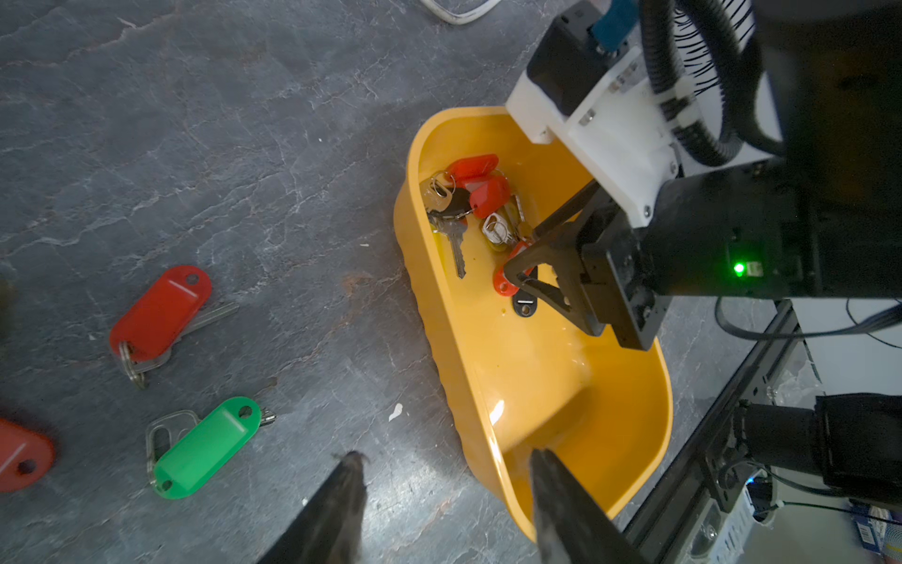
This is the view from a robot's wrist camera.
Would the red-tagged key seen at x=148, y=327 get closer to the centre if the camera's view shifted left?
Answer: Yes.
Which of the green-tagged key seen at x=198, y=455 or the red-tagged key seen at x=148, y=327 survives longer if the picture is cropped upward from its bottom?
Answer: The red-tagged key.
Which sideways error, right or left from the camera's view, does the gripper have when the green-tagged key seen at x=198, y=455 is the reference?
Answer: Right.
